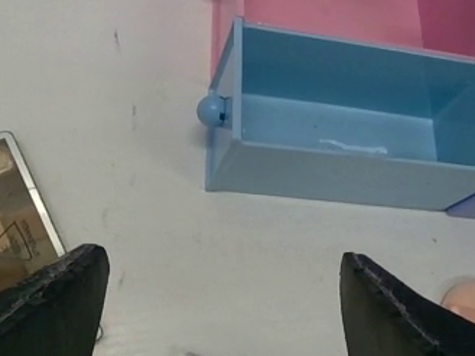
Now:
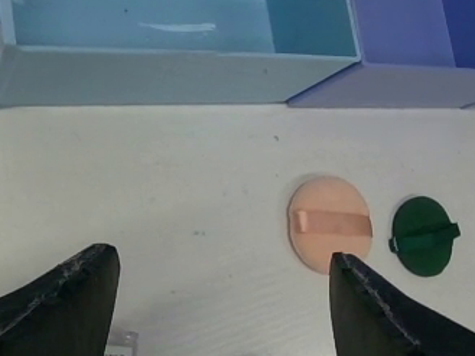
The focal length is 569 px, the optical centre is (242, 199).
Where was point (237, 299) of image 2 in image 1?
out of view
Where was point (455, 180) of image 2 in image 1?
out of view
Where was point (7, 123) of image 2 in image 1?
[218, 203]
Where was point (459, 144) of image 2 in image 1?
out of view
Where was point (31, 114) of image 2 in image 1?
[235, 198]
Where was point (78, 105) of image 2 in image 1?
[271, 195]
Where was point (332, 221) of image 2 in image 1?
out of view
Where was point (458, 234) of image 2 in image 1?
out of view
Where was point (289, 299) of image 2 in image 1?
out of view
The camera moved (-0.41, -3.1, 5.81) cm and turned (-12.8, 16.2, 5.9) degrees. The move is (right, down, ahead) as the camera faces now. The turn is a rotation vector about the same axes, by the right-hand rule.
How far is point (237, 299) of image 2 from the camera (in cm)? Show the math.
Match in image 1: out of view, so can't triangulate
Depth by eye ≈ 30.7 cm
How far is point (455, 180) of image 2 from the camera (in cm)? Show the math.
Match in image 1: out of view, so can't triangulate
Depth by eye ≈ 40.7 cm
